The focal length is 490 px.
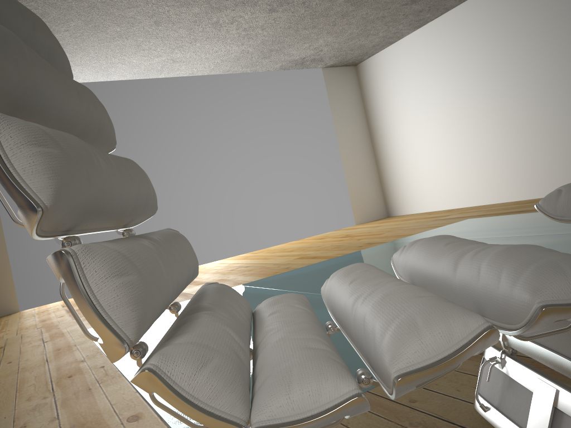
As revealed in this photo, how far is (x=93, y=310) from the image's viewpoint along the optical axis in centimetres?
48

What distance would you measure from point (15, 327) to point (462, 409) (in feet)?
13.0

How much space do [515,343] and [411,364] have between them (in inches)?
19.0

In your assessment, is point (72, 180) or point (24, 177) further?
point (72, 180)

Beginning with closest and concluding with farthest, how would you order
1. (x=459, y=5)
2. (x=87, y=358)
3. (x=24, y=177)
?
(x=24, y=177) < (x=87, y=358) < (x=459, y=5)

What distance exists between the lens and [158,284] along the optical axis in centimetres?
58

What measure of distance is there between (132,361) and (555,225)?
2.82 m

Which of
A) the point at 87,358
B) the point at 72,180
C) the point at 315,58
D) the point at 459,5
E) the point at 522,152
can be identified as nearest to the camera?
the point at 72,180

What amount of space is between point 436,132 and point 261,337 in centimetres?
636

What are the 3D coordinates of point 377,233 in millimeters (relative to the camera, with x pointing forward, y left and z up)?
(5494, -1026, -379)

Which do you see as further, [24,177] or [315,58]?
[315,58]

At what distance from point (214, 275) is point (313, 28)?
9.93 ft

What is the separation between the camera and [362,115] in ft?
25.5

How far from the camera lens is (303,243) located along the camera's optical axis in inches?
244

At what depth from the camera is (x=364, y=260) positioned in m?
3.61

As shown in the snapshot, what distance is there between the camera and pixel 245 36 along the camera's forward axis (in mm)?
5498

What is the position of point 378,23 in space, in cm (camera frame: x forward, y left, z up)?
(601, -114, 214)

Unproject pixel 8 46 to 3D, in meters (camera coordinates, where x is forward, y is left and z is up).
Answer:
(0.57, 0.32, 0.18)

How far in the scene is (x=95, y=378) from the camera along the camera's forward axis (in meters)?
1.96

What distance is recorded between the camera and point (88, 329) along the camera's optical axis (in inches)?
126

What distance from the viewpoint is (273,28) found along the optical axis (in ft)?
17.8

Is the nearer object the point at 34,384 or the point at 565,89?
the point at 34,384

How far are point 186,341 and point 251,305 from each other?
2.29 m
